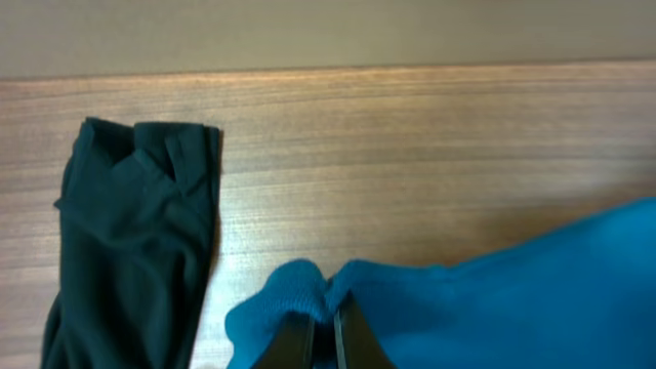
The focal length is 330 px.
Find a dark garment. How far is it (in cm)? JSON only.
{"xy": [135, 204], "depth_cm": 26.7}
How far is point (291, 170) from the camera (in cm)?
30.0
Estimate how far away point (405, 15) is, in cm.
24.7
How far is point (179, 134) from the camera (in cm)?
28.7
